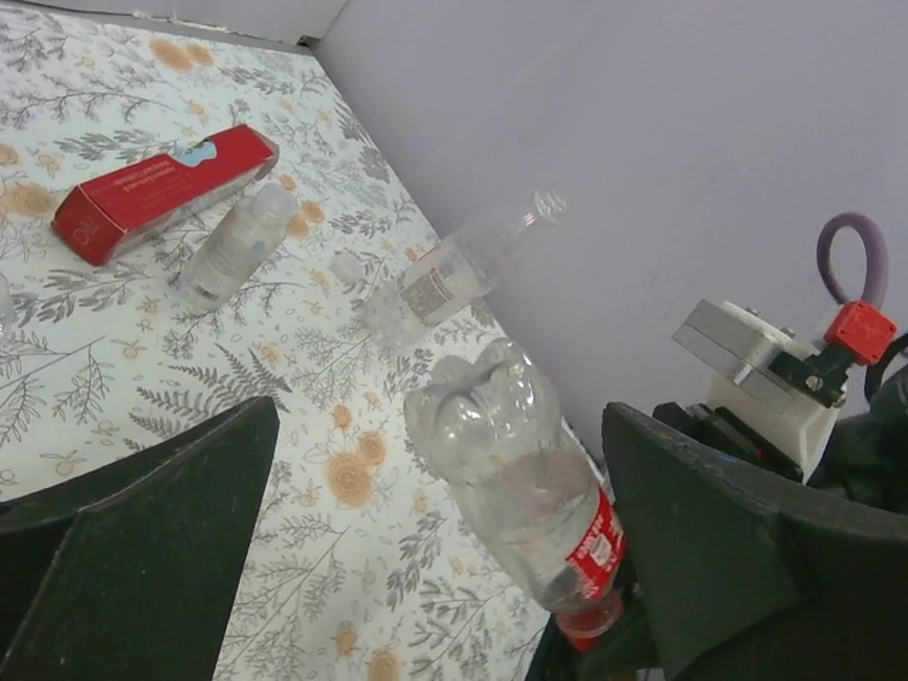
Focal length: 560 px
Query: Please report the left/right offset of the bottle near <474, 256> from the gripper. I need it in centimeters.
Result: right: 2.8
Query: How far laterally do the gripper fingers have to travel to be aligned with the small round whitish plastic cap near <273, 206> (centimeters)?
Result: left: 11.3
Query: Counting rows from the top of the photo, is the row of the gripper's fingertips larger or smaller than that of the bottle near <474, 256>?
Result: larger
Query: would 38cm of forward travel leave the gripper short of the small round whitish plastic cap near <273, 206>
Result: no
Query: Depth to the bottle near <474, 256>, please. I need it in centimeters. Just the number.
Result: 49.5
